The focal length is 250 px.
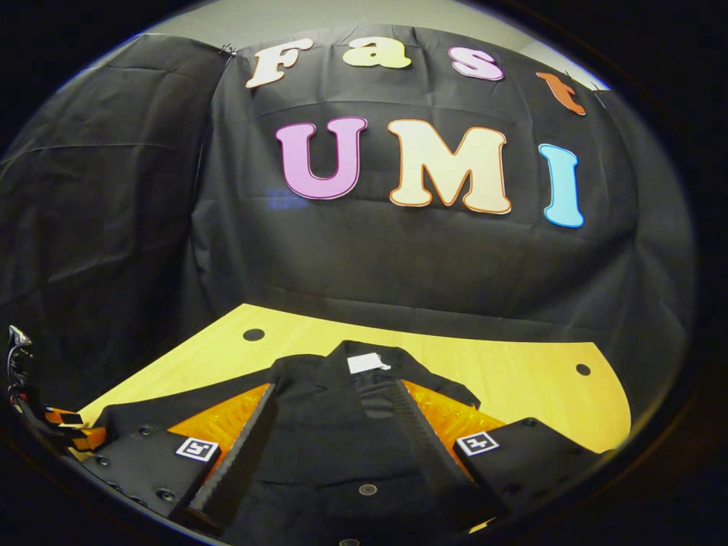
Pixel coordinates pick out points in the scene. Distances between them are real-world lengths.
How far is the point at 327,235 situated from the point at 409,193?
29.1 centimetres

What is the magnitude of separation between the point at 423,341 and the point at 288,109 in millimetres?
906

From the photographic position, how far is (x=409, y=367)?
453 mm

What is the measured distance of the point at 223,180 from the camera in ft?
2.509

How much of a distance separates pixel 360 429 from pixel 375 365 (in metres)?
0.181

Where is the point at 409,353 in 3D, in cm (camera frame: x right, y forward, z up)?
(10.4, 51.1, -19.2)

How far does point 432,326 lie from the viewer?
78.6 cm

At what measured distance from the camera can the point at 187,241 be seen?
78.3cm

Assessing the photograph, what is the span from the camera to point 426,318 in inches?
30.78

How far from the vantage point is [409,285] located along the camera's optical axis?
764 mm

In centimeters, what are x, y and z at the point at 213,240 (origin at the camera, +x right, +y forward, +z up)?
(-55.6, 81.3, 15.6)

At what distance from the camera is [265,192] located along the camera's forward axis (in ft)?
2.509

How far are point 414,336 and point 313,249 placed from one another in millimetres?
440

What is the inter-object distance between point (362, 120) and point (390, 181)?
0.247 m

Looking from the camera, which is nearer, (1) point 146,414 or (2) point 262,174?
(1) point 146,414

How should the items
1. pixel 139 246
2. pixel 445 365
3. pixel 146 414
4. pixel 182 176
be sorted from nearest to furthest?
pixel 146 414, pixel 445 365, pixel 139 246, pixel 182 176

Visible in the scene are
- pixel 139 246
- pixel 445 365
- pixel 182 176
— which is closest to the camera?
pixel 445 365

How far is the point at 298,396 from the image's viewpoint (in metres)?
0.355

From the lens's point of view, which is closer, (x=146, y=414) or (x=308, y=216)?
(x=146, y=414)

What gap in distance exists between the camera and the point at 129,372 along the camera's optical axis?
0.517m

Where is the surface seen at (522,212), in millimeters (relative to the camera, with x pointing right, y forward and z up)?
(470, 614, 210)

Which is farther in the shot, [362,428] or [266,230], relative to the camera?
[266,230]

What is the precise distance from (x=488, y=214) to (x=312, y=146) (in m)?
0.573
